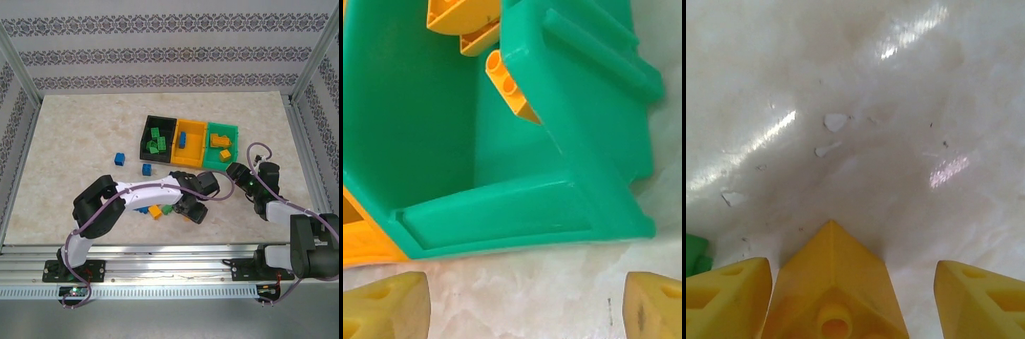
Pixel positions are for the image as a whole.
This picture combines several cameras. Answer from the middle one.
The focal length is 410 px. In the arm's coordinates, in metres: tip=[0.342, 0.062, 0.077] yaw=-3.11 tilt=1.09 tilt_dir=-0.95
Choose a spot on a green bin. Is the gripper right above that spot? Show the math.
Green bin: at (609, 122)
Where the gripper would land: (673, 294)
Offset right in the picture ≈ 0.006 m, ignoring height (the point only appears left of the landing spot because of the viewpoint)
Offset up in the picture ≈ 0.048 m
Picture right, in the arm's axes = (cos(yaw), sin(yaw)) = (cos(-3.11), sin(-3.11)) = (-1.000, -0.032)
Picture up, in the arm's axes = (-sin(yaw), cos(yaw)) = (0.032, -1.000)
Move = offset right × picture right + offset up × picture up = 0.006 × (-1.000, -0.032) + 0.048 × (0.032, -1.000) = (-0.004, -0.048) m
Target = tip + move = (0.342, 0.062) + (-0.004, -0.048) = (0.338, 0.014) m
Length of the move = √((-0.004)² + (-0.048)²) = 0.048 m
Lined up (within 0.02 m)? 0.048 ≥ 0.02, so no
